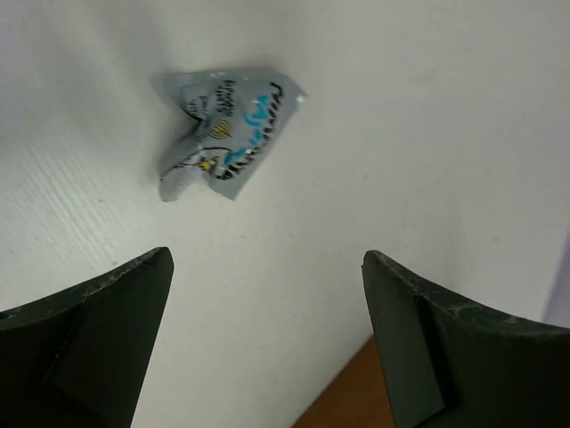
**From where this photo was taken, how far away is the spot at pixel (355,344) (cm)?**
41.8 cm.

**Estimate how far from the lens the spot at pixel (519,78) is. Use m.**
0.332 m.

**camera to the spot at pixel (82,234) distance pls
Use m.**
0.220 m.

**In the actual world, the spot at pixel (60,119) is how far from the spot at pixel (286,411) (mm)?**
389 mm.

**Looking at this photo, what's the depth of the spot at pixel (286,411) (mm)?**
417 mm.

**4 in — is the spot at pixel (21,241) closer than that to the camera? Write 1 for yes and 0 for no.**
0

